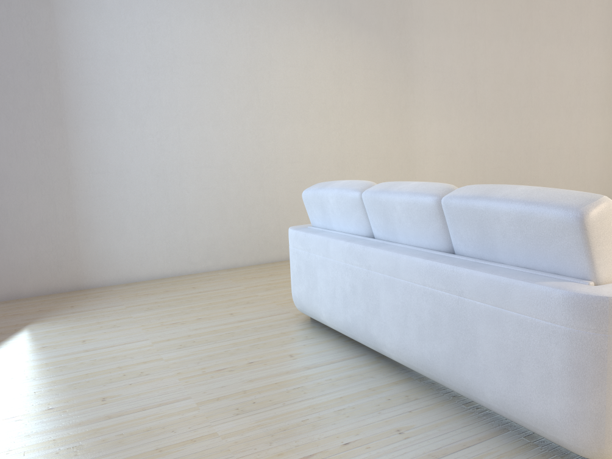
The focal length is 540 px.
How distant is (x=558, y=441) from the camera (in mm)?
1694

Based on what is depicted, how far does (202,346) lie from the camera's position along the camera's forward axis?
294 centimetres

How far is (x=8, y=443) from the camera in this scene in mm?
1998

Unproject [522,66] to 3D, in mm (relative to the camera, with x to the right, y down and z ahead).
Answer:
(2586, -1948, 6469)

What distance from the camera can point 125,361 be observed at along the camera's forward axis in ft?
9.08

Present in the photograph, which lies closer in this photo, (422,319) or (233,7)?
(422,319)

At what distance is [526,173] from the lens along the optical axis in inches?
263

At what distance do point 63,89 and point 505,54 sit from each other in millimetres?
4816

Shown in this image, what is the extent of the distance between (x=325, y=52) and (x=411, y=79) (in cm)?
107

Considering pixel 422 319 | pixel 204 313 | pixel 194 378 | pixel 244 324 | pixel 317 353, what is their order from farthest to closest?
pixel 204 313
pixel 244 324
pixel 317 353
pixel 194 378
pixel 422 319

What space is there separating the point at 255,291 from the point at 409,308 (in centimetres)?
203

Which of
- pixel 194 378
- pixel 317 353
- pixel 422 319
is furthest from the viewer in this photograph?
pixel 317 353

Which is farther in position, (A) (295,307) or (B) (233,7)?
(B) (233,7)

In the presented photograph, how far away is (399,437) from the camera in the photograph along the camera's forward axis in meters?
1.91

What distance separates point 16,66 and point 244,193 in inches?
81.4

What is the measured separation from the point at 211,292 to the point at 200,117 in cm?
160

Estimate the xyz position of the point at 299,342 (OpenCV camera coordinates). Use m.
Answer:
(-0.03, 0.61, 2.93)

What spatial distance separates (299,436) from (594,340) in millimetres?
1029

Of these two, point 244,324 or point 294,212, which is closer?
point 244,324

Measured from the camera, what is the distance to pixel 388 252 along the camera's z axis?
2.37 m

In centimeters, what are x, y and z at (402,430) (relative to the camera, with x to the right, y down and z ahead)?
(35, 73, 195)

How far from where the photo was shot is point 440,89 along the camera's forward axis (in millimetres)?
5940

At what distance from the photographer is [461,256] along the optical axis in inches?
83.5
